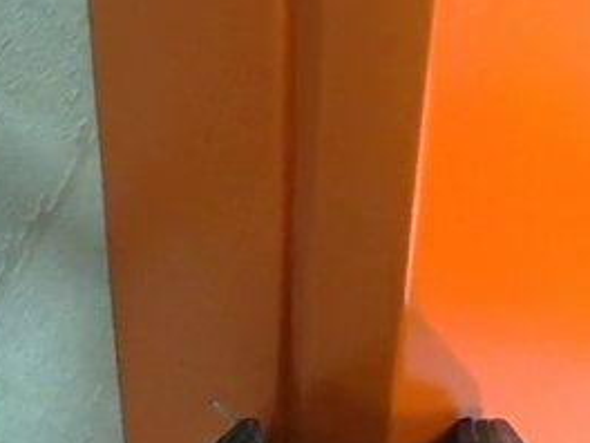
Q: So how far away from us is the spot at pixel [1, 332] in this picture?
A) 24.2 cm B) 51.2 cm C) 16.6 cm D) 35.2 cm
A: C
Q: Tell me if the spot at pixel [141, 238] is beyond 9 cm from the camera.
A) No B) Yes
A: B
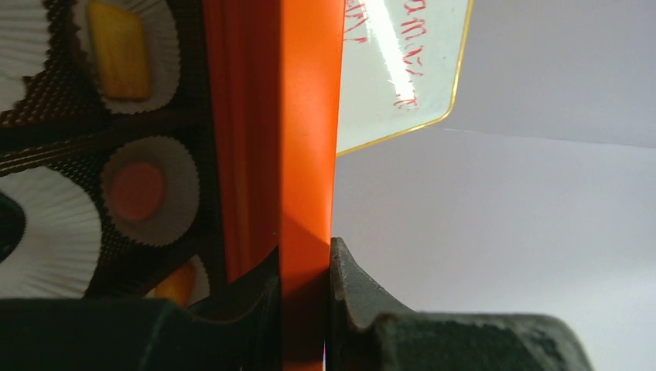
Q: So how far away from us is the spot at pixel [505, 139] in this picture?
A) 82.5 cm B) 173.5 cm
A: A
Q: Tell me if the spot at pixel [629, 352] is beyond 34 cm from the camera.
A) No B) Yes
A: B
